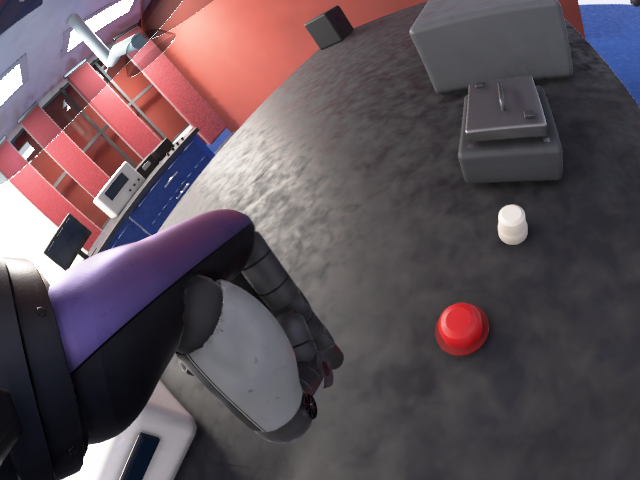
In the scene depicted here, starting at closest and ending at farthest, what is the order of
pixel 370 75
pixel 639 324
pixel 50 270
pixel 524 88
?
pixel 639 324
pixel 524 88
pixel 370 75
pixel 50 270

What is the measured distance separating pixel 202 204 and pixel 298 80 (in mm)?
1062

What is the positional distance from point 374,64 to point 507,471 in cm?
135.6

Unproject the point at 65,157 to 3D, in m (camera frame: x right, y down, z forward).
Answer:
(-3.679, -1.192, 2.993)

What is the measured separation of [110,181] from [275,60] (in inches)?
115.17

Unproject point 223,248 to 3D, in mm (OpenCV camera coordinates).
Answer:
(-53, 5, 155)

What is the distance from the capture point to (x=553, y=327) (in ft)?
0.818

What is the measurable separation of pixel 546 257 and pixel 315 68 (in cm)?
177.2

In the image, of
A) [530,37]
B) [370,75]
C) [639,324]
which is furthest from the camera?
[370,75]

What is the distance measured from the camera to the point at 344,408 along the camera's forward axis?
33.6cm

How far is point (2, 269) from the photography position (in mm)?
48

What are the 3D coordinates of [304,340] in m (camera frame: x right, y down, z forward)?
(-0.011, 0.074, 0.208)

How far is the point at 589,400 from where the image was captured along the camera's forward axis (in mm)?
177

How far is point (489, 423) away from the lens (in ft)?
0.761

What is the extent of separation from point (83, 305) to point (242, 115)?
19.203 ft

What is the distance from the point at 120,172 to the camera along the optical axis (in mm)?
2689

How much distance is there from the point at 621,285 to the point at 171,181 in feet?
11.425

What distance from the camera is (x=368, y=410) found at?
318 mm

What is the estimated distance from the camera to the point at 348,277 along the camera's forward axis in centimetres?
47.4

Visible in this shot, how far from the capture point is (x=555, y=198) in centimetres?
33.4

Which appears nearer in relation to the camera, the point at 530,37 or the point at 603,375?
the point at 603,375

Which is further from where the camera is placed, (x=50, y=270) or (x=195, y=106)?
(x=195, y=106)

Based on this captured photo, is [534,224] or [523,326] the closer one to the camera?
[523,326]
